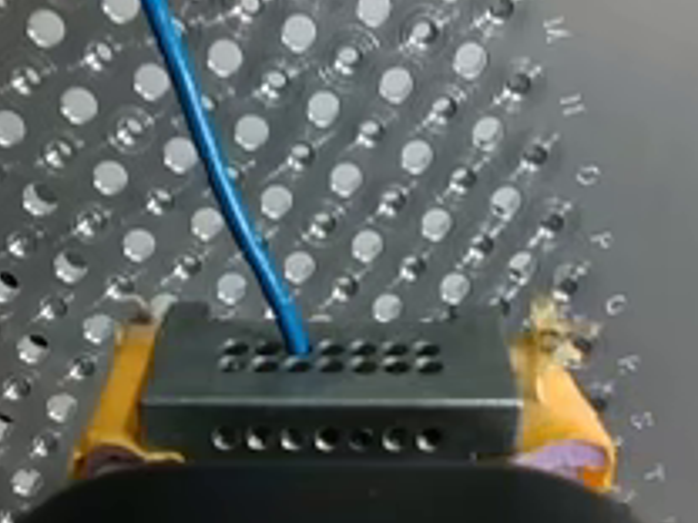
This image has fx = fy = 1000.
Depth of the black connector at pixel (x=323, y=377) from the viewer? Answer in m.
0.118 meters
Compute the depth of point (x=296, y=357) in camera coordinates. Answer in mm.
122 millimeters
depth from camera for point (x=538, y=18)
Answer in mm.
262 millimeters
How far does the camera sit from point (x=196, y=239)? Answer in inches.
10.9 inches
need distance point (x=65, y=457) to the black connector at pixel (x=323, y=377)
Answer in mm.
205 millimeters
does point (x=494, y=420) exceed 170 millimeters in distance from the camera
no
